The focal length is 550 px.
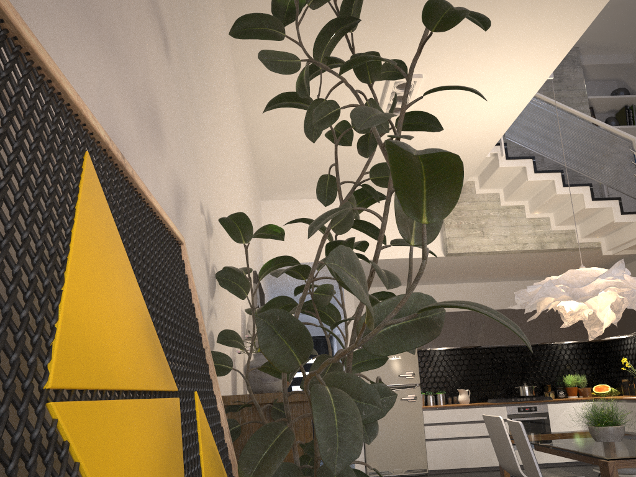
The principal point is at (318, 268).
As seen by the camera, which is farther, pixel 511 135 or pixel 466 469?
pixel 466 469

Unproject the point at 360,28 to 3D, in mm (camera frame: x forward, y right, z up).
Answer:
(3716, 287, 1625)

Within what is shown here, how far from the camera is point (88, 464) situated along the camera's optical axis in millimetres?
508

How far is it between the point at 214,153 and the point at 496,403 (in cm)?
630

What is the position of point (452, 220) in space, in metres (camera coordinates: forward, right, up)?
(6.74, 1.65, 0.60)

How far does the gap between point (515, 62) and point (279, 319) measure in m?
3.85

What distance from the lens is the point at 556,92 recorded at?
7.17 m

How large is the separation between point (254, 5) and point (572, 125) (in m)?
4.16

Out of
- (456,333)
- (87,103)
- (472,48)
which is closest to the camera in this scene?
(87,103)

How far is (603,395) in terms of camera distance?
314 inches

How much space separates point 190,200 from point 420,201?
125cm

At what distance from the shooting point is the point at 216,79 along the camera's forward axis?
295cm

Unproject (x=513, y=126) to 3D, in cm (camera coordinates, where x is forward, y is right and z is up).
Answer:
(606, 216, 157)

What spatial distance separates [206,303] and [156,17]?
3.67 feet

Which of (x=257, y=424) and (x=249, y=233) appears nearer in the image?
(x=257, y=424)

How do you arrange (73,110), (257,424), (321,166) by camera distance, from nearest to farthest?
(73,110)
(257,424)
(321,166)

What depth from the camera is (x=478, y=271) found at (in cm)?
785

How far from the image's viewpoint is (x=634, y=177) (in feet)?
19.6

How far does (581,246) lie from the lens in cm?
672

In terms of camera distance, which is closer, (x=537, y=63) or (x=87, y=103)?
(x=87, y=103)

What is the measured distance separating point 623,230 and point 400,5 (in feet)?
14.1

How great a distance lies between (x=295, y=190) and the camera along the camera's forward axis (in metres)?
6.64

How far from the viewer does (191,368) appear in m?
1.17
